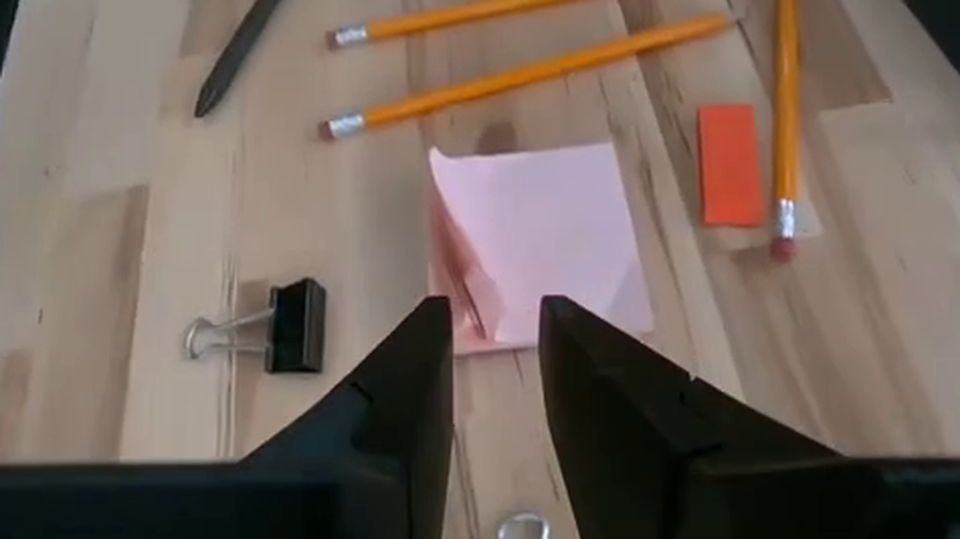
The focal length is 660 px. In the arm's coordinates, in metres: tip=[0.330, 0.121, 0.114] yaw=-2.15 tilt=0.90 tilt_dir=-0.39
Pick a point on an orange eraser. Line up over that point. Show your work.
Orange eraser: at (728, 162)
Going straight down, the gripper lands at: (560, 443)
Error right in the image ≈ 0.071 m
Error up in the image ≈ 0.098 m
Image right, in the arm's axes = (cos(yaw), sin(yaw)) = (cos(-2.15), sin(-2.15)) = (-0.547, -0.837)
Image up, in the arm's axes = (-sin(yaw), cos(yaw)) = (0.837, -0.547)
Move = error right × image right + error up × image up = 0.071 × (-0.547, -0.837) + 0.098 × (0.837, -0.547) = (0.043, -0.113) m
Target = tip + move = (0.330, 0.121) + (0.043, -0.113) = (0.373, 0.008) m
Length of the move = √(0.043² + (-0.113)²) = 0.121 m
Lined up before the move (within 0.02 m)? 0.121 ≥ 0.02, so no
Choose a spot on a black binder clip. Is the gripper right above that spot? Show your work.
Black binder clip: at (290, 328)
Going straight down, the gripper lands at: (560, 443)
Error right in the image ≈ -0.093 m
Error up in the image ≈ 0.042 m
Image right, in the arm's axes = (cos(yaw), sin(yaw)) = (cos(-2.15), sin(-2.15)) = (-0.547, -0.837)
Image up, in the arm's axes = (-sin(yaw), cos(yaw)) = (0.837, -0.547)
Move = error right × image right + error up × image up = -0.093 × (-0.547, -0.837) + 0.042 × (0.837, -0.547) = (0.086, 0.055) m
Target = tip + move = (0.330, 0.121) + (0.086, 0.055) = (0.416, 0.176) m
Length of the move = √(0.086² + 0.055²) = 0.102 m
Lined up (within 0.02 m)? 0.102 ≥ 0.02, so no
